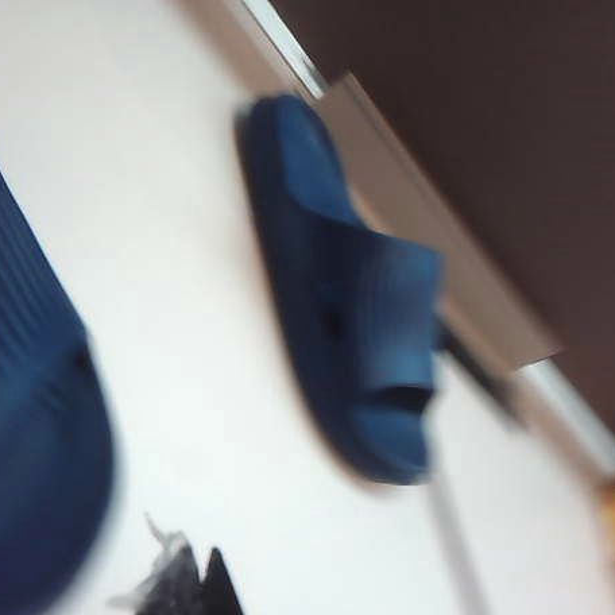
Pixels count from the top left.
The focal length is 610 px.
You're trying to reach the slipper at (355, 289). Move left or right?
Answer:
right
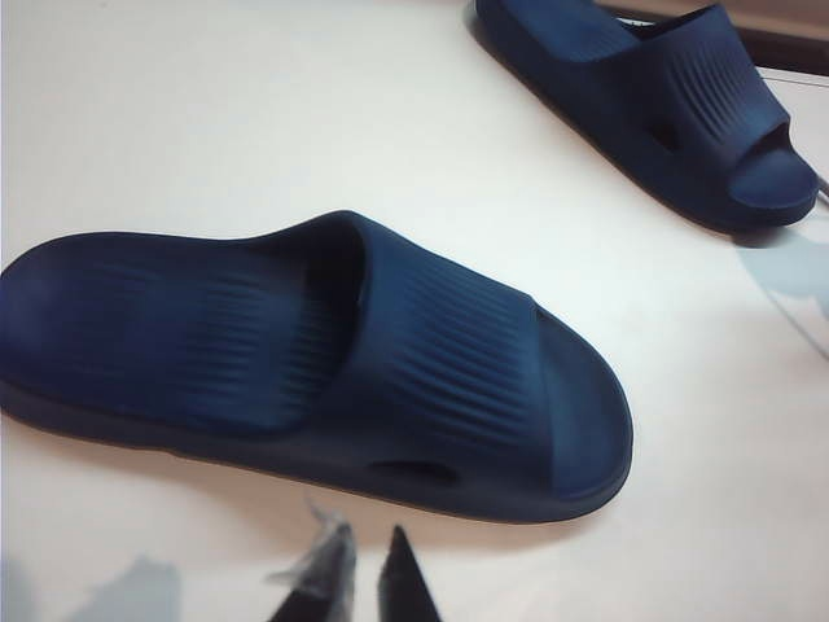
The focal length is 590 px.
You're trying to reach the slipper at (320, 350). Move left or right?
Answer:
left
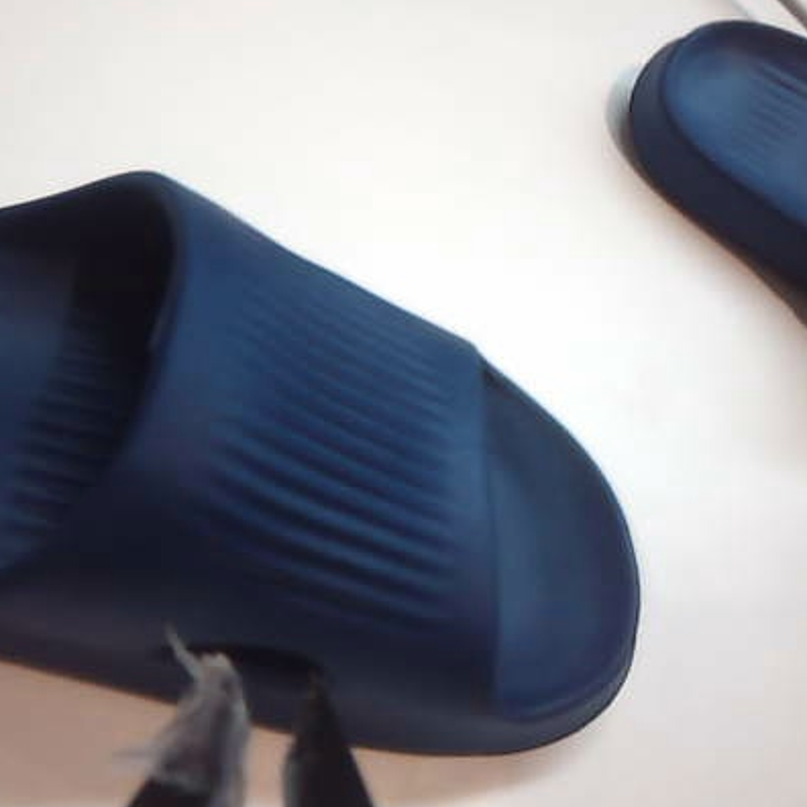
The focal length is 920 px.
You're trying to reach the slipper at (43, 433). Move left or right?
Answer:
left
